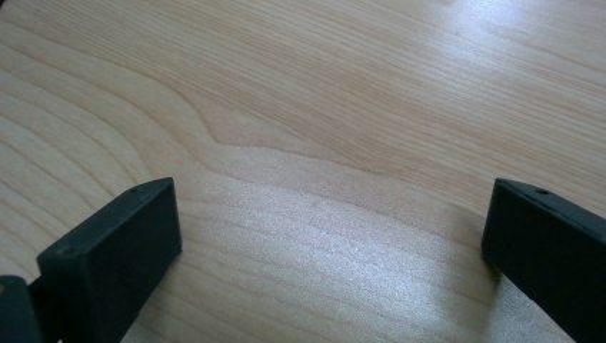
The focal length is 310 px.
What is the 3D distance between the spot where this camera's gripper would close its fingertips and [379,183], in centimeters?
1.9

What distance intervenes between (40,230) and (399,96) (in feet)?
0.452

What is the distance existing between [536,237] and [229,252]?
0.272ft

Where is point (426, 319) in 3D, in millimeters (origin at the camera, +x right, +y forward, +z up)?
(37, 91, -44)

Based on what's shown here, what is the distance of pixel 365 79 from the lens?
0.424 ft

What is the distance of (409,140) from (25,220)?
137 millimetres

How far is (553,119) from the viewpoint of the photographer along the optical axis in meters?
0.121

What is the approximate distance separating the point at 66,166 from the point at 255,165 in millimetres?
69

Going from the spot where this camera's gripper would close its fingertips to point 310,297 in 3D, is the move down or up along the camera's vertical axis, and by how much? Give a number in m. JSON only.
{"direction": "down", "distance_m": 0.030}

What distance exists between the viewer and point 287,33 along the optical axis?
0.141 m

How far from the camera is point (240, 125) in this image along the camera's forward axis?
0.120 m

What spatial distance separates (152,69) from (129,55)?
1.5 centimetres

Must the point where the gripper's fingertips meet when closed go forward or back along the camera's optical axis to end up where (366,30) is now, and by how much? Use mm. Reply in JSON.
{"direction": "forward", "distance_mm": 29}

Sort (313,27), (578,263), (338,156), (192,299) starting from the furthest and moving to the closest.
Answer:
(313,27) → (338,156) → (192,299) → (578,263)

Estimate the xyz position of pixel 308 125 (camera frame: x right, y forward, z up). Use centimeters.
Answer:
(0.2, 12.0, 1.8)

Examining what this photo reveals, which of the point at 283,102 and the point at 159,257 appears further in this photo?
the point at 283,102

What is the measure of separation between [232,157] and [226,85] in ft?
0.113

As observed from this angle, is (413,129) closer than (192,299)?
No

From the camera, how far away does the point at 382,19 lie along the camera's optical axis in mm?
145

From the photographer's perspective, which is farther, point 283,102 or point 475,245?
point 283,102

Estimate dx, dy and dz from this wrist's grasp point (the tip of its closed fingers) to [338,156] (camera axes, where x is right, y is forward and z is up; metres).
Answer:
(0.004, 0.002, 0.014)

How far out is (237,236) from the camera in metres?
0.101

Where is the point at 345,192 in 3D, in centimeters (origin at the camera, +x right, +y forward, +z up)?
(1.5, 10.8, -0.7)

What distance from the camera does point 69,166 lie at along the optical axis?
11.2cm

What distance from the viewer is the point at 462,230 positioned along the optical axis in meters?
0.102

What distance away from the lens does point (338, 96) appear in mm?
126

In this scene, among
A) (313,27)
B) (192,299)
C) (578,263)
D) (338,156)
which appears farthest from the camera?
(313,27)
